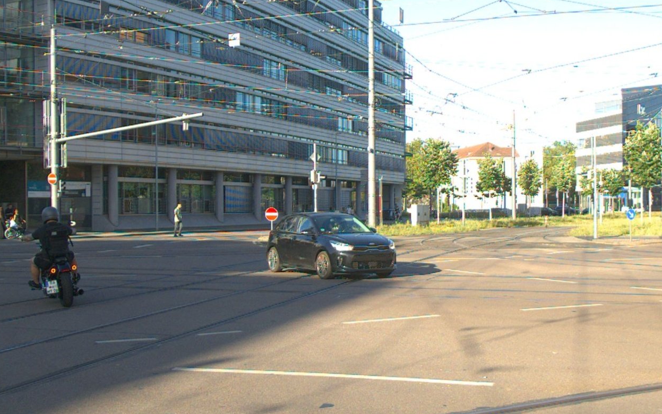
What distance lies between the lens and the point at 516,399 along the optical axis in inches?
268

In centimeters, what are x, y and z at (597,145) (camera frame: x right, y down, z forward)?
(1246, -274, 3981)

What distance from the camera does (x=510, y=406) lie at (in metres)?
6.54

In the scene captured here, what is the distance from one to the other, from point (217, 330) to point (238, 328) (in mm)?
282

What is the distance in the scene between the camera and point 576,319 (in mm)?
11471

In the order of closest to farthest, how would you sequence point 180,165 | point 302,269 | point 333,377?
1. point 333,377
2. point 302,269
3. point 180,165

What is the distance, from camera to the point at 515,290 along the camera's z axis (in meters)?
15.8

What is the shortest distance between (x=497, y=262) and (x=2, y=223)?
1319 inches

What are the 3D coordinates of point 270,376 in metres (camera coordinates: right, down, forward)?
(-0.55, 1.46, 7.82)

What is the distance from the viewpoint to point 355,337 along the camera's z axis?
10.3 meters

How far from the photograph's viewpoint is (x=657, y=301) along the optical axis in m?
13.7

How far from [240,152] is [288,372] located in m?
62.5

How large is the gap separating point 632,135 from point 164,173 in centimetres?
3273

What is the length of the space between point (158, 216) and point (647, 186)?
118 feet

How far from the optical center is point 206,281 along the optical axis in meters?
18.6

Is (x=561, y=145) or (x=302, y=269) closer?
(x=302, y=269)

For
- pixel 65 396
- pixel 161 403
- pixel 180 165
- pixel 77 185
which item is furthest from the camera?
pixel 180 165

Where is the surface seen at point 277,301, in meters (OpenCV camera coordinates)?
(-0.90, 1.51, 14.43)

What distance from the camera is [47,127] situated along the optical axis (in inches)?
2025

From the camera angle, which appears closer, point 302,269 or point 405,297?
point 405,297

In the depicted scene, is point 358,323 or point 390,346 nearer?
point 390,346

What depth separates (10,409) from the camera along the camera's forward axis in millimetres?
6737

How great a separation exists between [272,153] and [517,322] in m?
64.1
